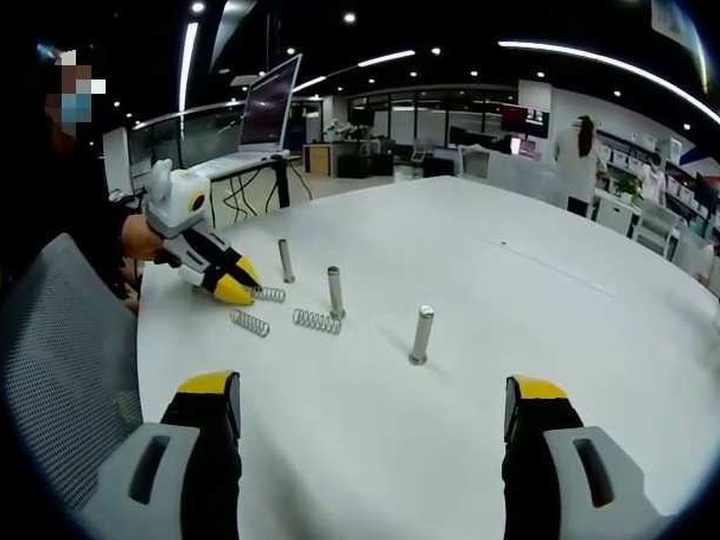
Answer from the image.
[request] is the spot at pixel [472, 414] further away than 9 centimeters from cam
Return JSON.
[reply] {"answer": true}
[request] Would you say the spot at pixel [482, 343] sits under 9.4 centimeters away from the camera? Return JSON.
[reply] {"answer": false}
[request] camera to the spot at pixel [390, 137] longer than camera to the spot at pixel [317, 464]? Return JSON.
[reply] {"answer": true}
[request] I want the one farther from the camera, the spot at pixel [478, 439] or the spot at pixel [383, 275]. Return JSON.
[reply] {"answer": "spot at pixel [383, 275]"}
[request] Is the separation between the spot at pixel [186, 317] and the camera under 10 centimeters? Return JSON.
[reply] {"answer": false}
